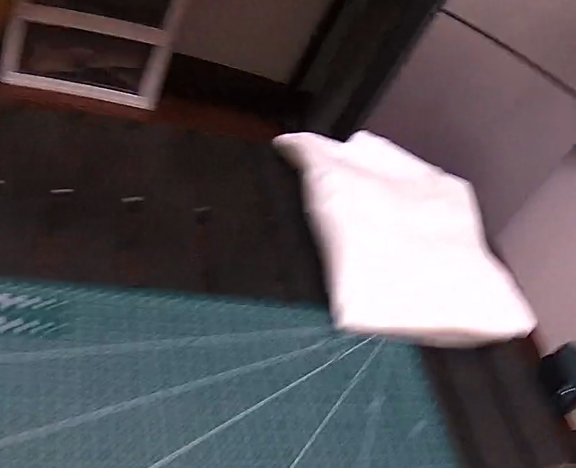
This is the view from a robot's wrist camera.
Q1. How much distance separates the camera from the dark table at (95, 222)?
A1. Around 360 mm

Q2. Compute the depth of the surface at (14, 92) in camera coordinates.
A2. Around 1270 mm

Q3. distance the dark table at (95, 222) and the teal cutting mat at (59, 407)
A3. Around 149 mm

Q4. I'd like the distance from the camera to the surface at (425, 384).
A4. Around 369 mm

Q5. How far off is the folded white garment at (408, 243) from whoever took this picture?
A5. Around 446 mm

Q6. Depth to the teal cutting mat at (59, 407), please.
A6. Around 248 mm

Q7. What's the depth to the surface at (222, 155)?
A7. Around 483 mm

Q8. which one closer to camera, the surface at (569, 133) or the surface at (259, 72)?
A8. The surface at (569, 133)

